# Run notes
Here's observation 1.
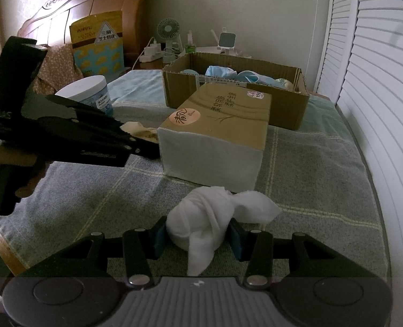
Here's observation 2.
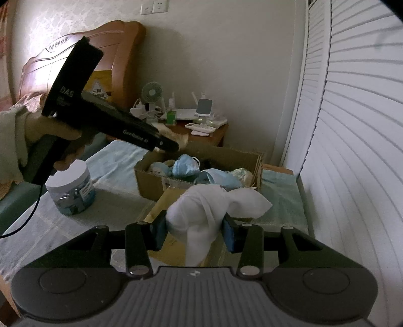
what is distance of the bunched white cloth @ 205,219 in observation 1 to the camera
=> 12.3 cm.
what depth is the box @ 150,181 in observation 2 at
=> Roughly 32.6 cm.
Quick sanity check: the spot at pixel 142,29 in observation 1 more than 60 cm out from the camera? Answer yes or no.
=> Yes.
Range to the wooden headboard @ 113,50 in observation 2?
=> The depth is 81.0 cm.
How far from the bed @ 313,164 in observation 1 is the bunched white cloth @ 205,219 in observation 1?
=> About 17.1 cm apart.
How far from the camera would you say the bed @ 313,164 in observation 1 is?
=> Maybe 22.0 cm.
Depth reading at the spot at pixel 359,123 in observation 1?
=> Looks like 28.9 cm.
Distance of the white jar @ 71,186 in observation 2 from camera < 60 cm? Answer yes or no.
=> Yes.
